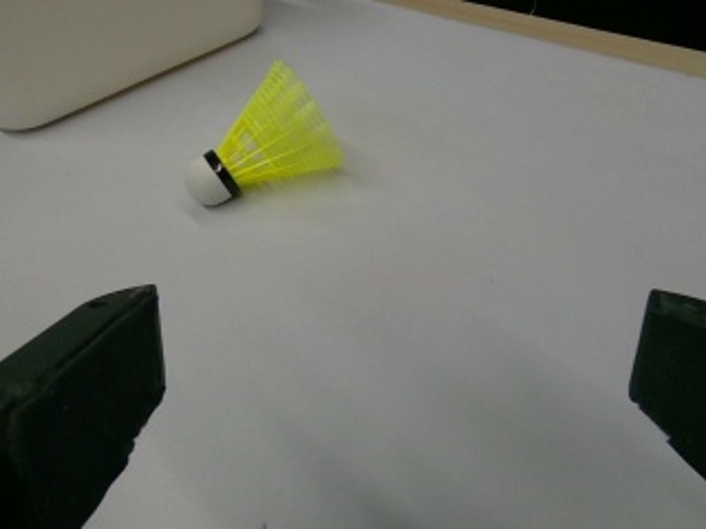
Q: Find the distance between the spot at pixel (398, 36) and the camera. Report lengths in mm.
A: It's about 405 mm away.
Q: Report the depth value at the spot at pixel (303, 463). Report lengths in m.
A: 0.163 m.
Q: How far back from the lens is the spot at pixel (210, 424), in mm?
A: I'd estimate 177 mm.
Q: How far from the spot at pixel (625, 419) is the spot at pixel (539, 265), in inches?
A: roughly 2.9 in
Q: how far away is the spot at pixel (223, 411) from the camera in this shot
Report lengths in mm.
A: 180 mm from the camera.
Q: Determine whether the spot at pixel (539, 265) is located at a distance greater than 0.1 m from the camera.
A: Yes
